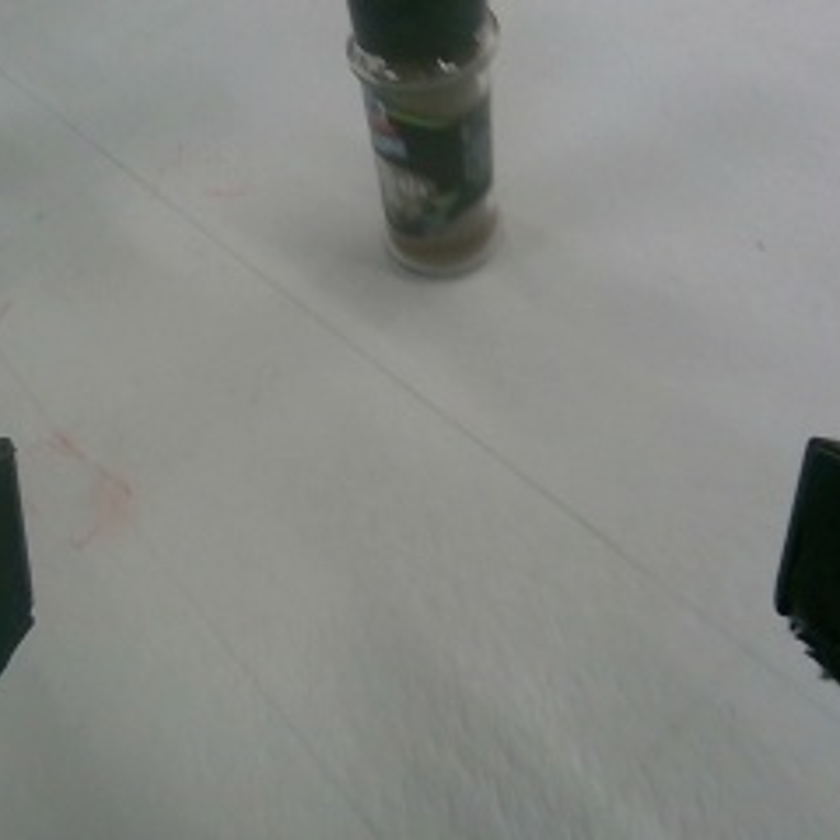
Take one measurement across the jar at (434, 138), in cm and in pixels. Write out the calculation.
True size ≈ 3.6 cm
Opposite edges: (372, 138), (491, 138)
Size in pixels = 491 − 372 = 119 px
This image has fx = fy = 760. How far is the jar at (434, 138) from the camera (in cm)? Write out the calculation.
Depth = focal length × true size / size in pixels = 760 × 3.6 / 119 = 23.0 cm
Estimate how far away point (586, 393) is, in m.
0.229
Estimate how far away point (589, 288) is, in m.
0.252
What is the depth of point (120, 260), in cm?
30.5
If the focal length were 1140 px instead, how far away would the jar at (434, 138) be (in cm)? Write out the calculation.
Depth = focal length × true size / size in pixels = 1140 × 3.6 / 119 = 34.5 cm
